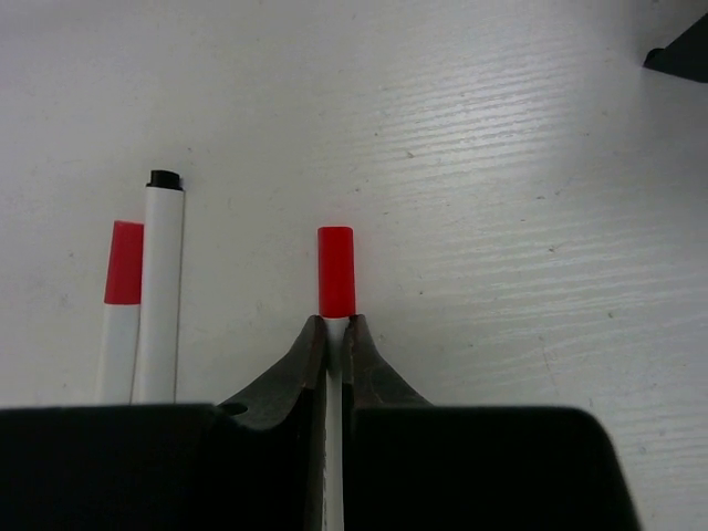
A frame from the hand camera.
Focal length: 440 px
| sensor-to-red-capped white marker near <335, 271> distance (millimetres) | 147 |
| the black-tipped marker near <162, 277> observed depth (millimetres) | 158 |
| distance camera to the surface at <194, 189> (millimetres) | 160 |
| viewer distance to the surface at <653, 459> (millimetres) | 140 |
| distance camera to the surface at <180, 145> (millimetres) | 160 |
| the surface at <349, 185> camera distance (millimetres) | 151 |
